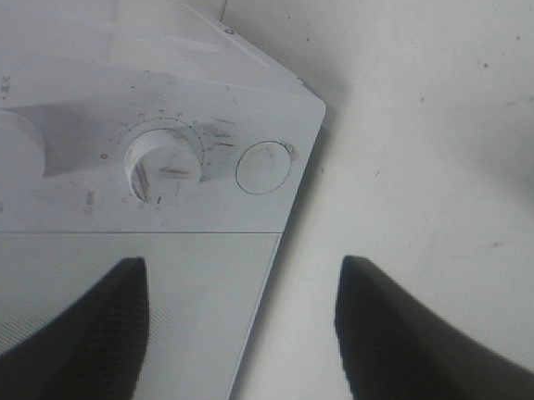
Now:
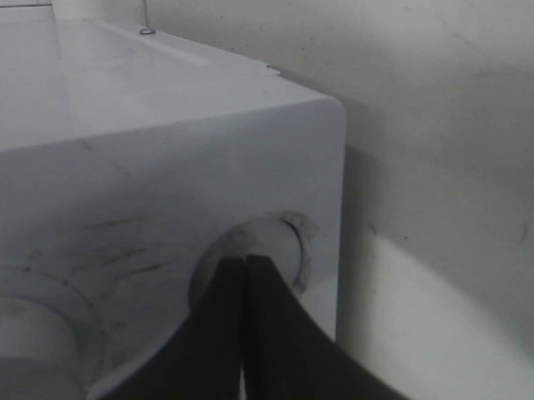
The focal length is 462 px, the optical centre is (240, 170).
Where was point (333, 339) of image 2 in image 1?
[287, 215]
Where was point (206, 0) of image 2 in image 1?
[270, 26]
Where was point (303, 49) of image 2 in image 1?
[317, 75]
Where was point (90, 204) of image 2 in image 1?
[219, 110]
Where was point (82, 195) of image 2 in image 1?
[218, 106]
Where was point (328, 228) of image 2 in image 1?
[302, 158]
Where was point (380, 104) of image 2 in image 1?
[343, 112]
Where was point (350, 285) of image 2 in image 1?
[303, 198]
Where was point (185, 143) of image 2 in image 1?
[260, 99]
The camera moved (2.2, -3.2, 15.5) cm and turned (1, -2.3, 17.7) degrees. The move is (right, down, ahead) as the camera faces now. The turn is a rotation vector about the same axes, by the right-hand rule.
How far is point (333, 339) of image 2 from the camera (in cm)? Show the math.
In image 1: (287, 215)
Lens distortion: small
With the camera's turn undone = (287, 215) rotated by (-1, 2.3, -17.7) degrees = (318, 204)
Disparity in y = 204 - 339 = -135 px
Pixels from centre = 204 - 170 = 34 px
Depth = (focal length · move down - pixels from centre · move ahead) / disparity = (462 · (-3.2) - 34 · 15.5) / (-135) = (-1478.4 - 527) / (-135) = -2005.4 / (-135) = 14.9 cm
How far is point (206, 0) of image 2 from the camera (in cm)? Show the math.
In image 1: (270, 26)
Lens distortion: small
With the camera's turn undone = (270, 26) rotated by (-1, 2.3, -17.7) degrees = (244, 29)
Disparity in x = 244 - 206 = 38 px
Pixels from centre = 244 - 240 = 4 px
Depth = (focal length · move right - pixels from centre · move ahead) / disparity = (462 · 2.2 - 4 · 15.5) / 38 = (1016.4 - 62) / 38 = 954.4 / 38 = 25.1 cm
